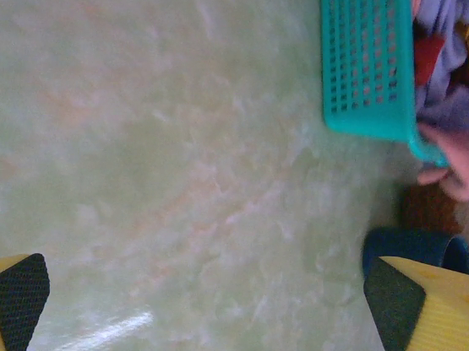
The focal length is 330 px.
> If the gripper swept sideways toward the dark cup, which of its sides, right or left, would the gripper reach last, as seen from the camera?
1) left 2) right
2) right
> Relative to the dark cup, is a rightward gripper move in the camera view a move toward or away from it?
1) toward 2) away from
1) toward
